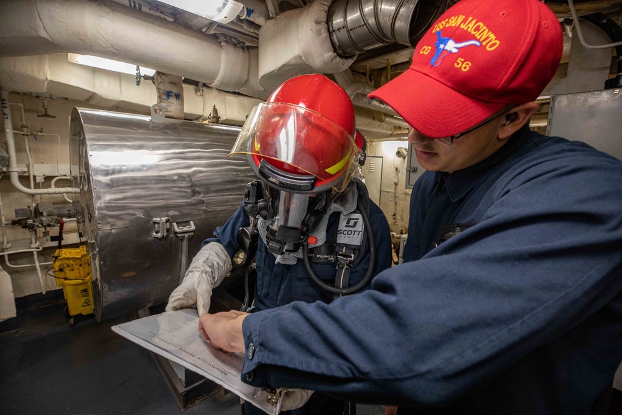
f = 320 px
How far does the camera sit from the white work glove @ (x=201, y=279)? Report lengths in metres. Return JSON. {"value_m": 0.956}
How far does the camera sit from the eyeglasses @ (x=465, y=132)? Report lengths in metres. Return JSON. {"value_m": 0.515}
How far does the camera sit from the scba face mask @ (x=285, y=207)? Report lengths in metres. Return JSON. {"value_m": 0.861}
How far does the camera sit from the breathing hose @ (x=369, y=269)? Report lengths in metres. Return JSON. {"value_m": 0.839}
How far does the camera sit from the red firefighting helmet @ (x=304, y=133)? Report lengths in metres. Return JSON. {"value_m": 0.785}
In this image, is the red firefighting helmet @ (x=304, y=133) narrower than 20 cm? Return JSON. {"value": false}
